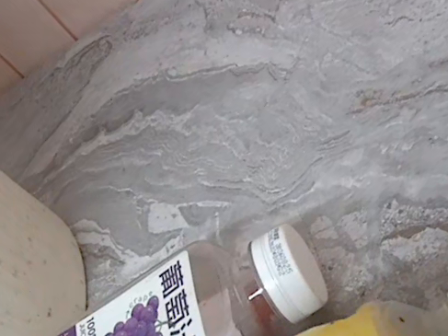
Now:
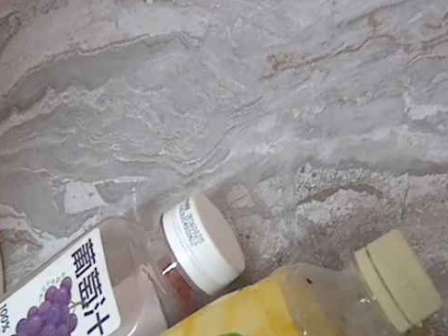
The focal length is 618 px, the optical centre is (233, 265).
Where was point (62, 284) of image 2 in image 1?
[148, 303]
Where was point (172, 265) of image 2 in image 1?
[258, 291]
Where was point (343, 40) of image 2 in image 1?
[434, 80]
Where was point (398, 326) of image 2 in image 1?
out of view
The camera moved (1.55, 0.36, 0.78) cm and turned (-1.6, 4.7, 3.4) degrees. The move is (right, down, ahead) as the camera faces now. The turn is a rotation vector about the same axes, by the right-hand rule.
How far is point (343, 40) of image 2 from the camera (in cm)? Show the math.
In image 1: (434, 80)
Lens distortion: small, but non-square pixels can throw off triangulation
Depth ≈ 30.5 cm
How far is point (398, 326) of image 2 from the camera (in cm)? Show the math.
In image 1: out of view, so can't triangulate
Depth ≈ 20.5 cm
